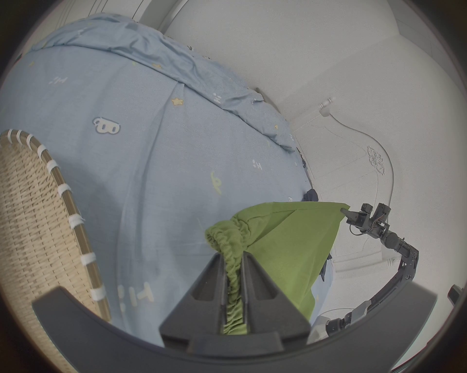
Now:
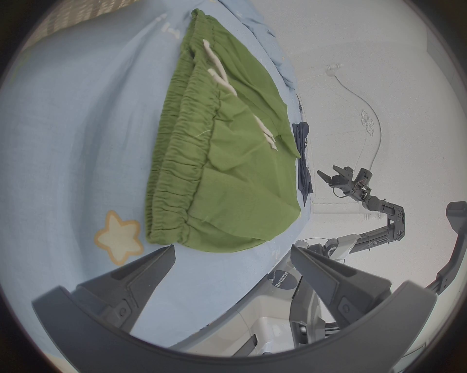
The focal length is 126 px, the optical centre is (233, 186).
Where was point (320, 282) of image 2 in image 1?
on the gripper
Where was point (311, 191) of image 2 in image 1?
[330, 257]
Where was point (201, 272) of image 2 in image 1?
out of view
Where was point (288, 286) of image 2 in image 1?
out of view
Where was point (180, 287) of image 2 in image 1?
out of view
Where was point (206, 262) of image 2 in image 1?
out of view
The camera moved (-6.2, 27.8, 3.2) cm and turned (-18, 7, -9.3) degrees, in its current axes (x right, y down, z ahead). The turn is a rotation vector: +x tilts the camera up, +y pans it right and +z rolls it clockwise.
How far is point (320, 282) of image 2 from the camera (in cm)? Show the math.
In image 1: it moves with the camera, so can't triangulate
Estimated depth ~ 5.2 cm
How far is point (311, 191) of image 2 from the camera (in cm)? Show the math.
In image 1: (330, 257)
Lens distortion: too large to triangulate
Estimated depth ~ 73.9 cm
